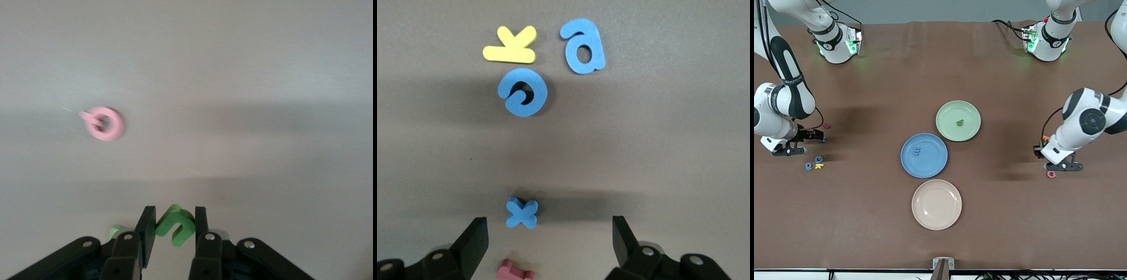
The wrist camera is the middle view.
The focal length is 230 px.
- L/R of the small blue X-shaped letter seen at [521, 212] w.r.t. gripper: left
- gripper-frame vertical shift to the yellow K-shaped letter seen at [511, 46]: up: 12 cm
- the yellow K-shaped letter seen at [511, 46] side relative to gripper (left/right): left
